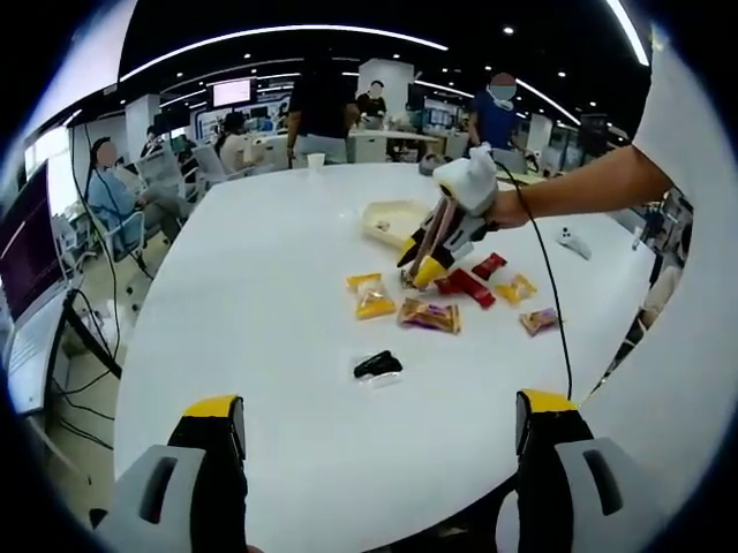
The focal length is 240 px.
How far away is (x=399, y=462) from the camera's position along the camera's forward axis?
0.180 metres

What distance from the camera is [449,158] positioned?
37.74 inches

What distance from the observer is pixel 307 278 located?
1.244 ft

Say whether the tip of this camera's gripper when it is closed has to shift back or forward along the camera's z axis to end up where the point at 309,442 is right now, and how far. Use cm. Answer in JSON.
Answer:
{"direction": "forward", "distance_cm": 6.6}

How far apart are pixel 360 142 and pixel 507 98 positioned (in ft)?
5.957

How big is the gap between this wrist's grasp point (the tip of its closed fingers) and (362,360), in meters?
0.152

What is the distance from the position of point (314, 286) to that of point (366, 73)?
635.1 centimetres

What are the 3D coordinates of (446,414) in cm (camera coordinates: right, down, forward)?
(7.4, 13.6, 22.0)

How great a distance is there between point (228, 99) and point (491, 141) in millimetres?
2654

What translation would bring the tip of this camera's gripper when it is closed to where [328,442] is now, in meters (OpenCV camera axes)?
(-0.042, 0.101, 0.068)

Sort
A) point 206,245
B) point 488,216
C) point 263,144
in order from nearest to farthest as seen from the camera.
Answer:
point 488,216, point 206,245, point 263,144

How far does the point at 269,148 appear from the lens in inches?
85.70

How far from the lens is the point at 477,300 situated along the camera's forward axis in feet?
1.159

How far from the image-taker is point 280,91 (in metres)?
4.307

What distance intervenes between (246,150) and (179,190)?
0.736m

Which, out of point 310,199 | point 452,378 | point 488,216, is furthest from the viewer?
point 310,199

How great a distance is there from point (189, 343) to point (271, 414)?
6.48 inches

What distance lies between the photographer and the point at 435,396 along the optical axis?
0.775ft

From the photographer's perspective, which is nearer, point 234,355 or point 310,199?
point 234,355

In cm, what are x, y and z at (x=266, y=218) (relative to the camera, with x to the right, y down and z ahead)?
(-27.2, -16.2, 55.4)

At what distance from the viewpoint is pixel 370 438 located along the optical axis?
0.653ft

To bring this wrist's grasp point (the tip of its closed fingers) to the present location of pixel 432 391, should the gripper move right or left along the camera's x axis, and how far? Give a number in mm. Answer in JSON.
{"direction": "right", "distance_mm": 65}

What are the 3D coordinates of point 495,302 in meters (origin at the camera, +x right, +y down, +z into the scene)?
(0.191, 0.031, 0.358)

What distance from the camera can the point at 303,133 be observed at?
144.5cm

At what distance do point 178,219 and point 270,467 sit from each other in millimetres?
1996

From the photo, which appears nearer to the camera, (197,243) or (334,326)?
(334,326)

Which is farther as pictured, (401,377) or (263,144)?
(263,144)
